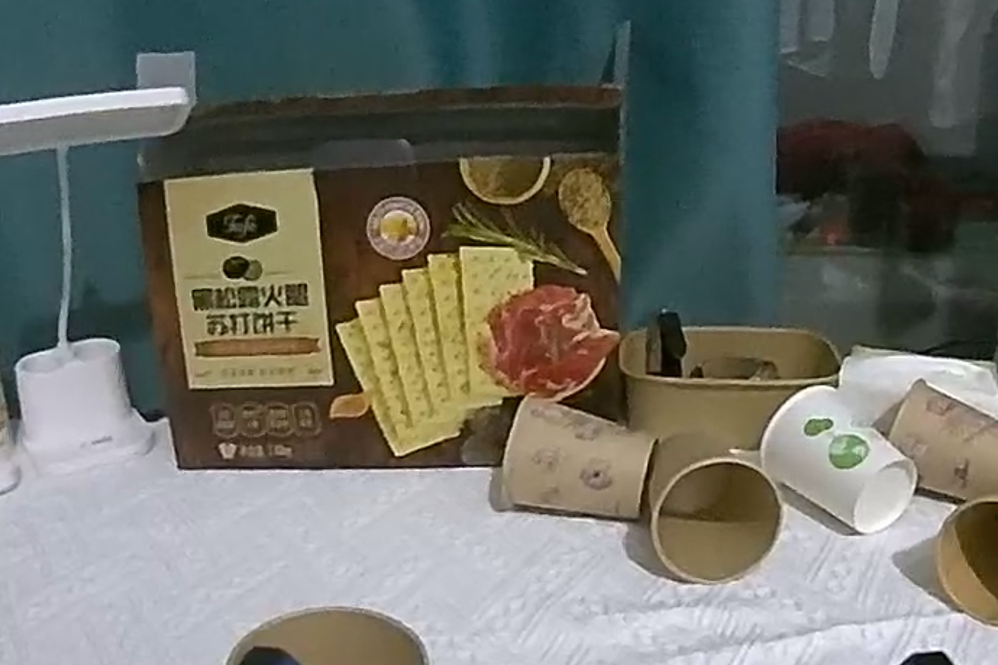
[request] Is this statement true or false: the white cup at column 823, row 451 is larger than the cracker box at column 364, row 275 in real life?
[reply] False
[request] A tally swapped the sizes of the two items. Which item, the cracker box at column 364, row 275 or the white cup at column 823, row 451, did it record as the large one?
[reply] The white cup
